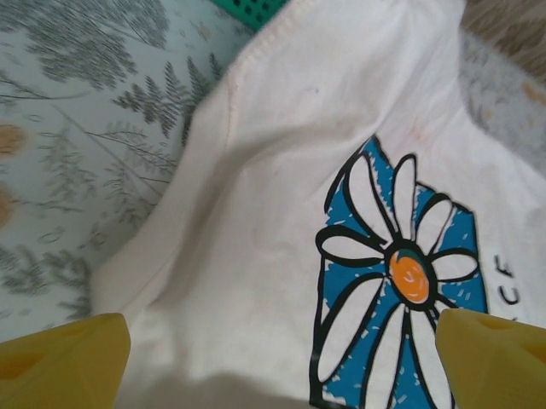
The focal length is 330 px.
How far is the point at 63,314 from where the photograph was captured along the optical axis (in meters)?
0.166

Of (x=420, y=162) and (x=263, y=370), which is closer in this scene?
(x=263, y=370)

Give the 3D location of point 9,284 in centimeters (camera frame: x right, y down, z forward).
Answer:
(-12.9, 3.8, 16.0)

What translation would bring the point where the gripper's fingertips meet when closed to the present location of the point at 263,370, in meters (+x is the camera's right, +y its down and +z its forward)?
(-0.010, 0.067, 0.109)

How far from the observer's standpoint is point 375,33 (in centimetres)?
20.2

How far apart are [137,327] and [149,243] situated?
0.047 m

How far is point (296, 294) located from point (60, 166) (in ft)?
0.542

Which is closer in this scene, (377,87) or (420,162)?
(377,87)

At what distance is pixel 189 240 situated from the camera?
20.7 centimetres

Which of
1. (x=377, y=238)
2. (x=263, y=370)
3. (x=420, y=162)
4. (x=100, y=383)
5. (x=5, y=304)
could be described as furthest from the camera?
(x=420, y=162)

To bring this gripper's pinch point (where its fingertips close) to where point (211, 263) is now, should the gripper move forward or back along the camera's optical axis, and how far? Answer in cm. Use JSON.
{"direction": "forward", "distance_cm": 11.5}

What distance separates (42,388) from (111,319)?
0.082ft

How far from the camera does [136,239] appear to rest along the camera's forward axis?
192mm

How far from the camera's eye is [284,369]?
209 millimetres

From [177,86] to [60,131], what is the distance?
8.2cm

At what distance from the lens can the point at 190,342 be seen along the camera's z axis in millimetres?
189

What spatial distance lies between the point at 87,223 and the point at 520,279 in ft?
1.369

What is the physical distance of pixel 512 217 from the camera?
39.1 cm

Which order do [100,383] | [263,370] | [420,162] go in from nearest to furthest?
[100,383]
[263,370]
[420,162]

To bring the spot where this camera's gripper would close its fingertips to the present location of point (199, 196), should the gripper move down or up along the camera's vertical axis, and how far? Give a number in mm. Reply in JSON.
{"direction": "up", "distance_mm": 40}

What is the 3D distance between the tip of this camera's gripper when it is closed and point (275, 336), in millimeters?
129

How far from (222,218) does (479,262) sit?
27.3 cm

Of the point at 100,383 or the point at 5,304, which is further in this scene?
the point at 5,304

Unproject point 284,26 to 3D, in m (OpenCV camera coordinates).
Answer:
(0.005, -0.104, 0.192)

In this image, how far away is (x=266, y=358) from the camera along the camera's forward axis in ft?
0.676

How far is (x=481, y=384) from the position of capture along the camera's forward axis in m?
0.075

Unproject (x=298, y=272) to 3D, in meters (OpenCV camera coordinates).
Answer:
(0.016, 0.048, 0.235)
